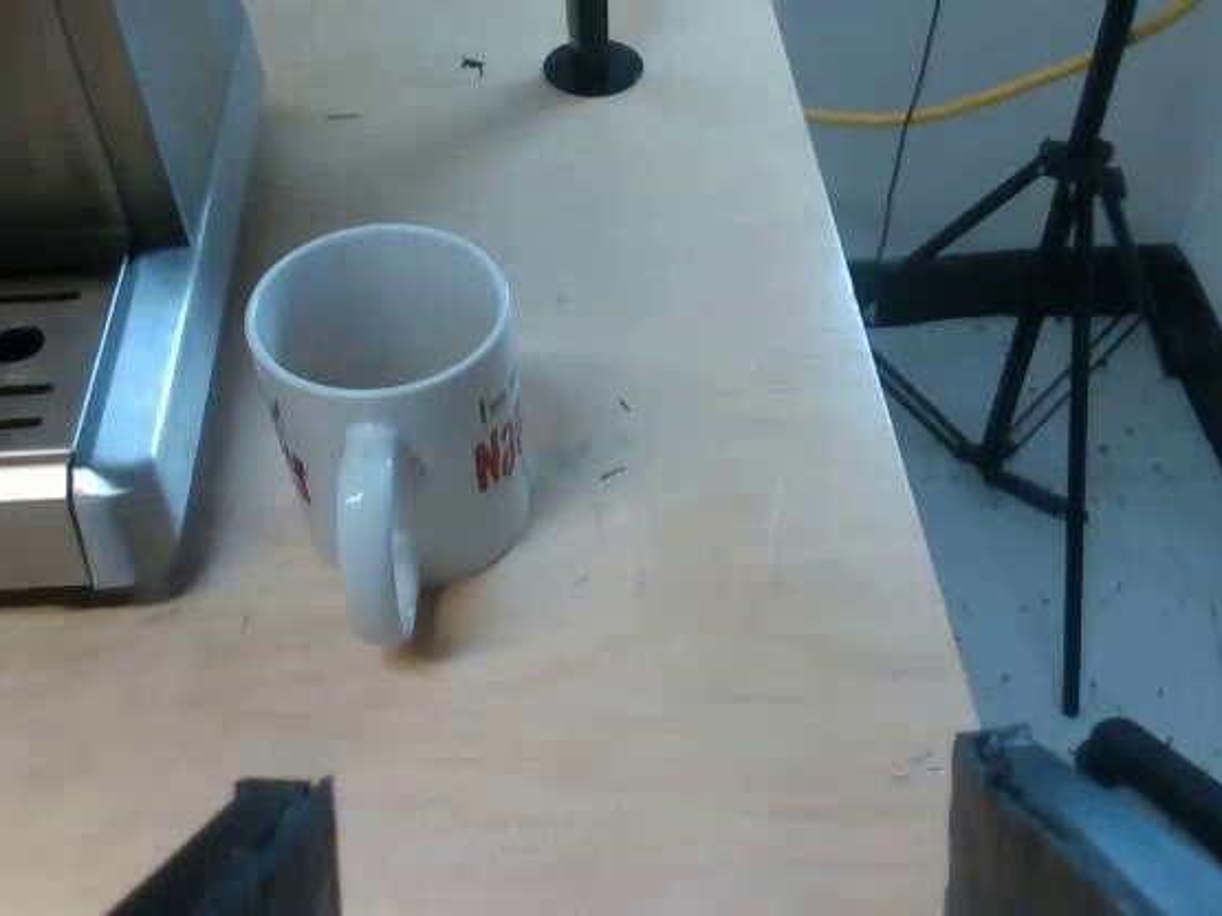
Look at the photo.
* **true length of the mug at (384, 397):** 0.12 meters
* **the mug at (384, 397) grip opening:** 0.08 meters
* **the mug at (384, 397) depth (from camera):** 0.40 meters
